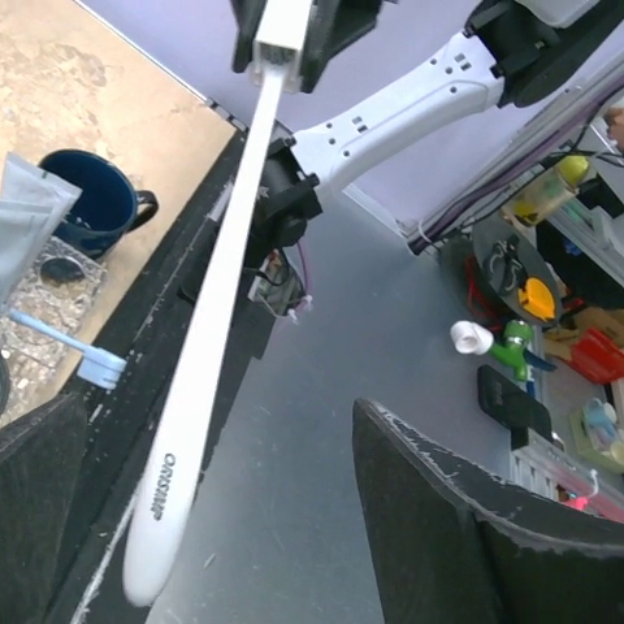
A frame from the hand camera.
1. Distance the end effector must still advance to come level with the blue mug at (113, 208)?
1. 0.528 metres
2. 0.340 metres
2
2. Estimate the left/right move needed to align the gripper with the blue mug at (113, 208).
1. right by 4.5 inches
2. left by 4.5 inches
2
